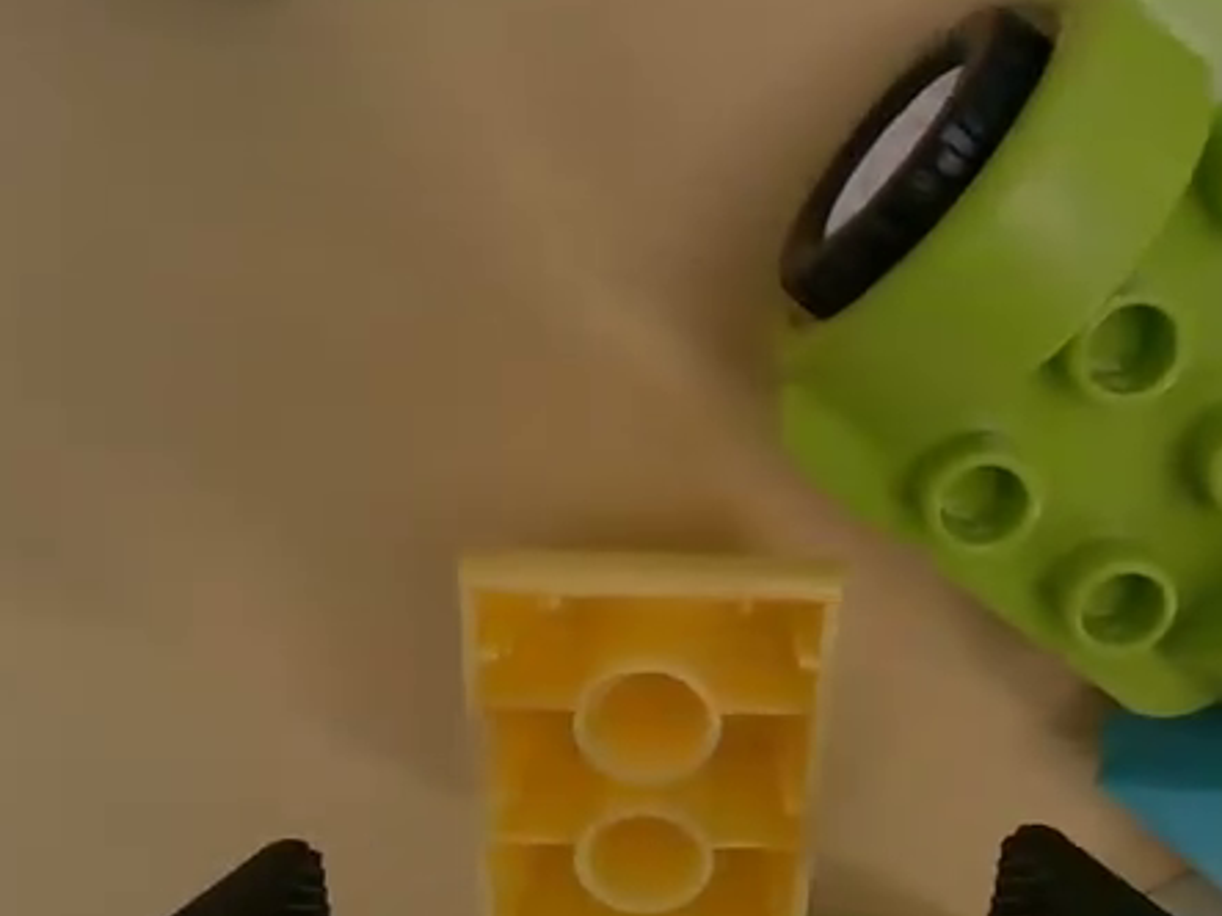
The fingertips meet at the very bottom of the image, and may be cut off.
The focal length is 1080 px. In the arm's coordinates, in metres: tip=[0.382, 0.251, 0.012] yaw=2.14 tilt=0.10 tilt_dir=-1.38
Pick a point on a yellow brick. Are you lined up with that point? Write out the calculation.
Yellow brick: pixel (646, 779)
Spot straight below the gripper: (671, 832)
Offset right in the image ≈ -0.002 m
Offset up in the image ≈ 0.006 m
Image right, in the arm's axes = (cos(yaw), sin(yaw)) = (cos(2.14), sin(2.14)) = (-0.539, 0.842)
Image up, in the arm's axes = (-sin(yaw), cos(yaw)) = (-0.842, -0.539)
Move = offset right · image right + offset up · image up = -0.002 · (-0.539, 0.842) + 0.006 · (-0.842, -0.539) = (-0.004, -0.005) m
New position = tip + move = (0.382, 0.251) + (-0.004, -0.005) = (0.378, 0.246) m
Distance to move = √((-0.004)² + (-0.005)²) = 0.006 m
Lined up (within 0.02 m)? 0.006 < 0.02, so yes
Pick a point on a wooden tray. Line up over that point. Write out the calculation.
Wooden tray: pixel (111, 384)
Spot straight below the gripper: (671, 832)
Offset right in the image ≈ -0.058 m
Offset up in the image ≈ 0.037 m
Image right, in the arm's axes = (cos(yaw), sin(yaw)) = (cos(2.14), sin(2.14)) = (-0.539, 0.842)
Image up, in the arm's axes = (-sin(yaw), cos(yaw)) = (-0.842, -0.539)
Move = offset right · image right + offset up · image up = -0.058 · (-0.539, 0.842) + 0.037 · (-0.842, -0.539) = (0.000, -0.069) m
New position = tip + move = (0.382, 0.251) + (0.000, -0.069) = (0.382, 0.182) m
Distance to move = √(0.000² + (-0.069)²) = 0.069 m
Lined up before the move (within 0.02 m)? 0.069 ≥ 0.02, so no
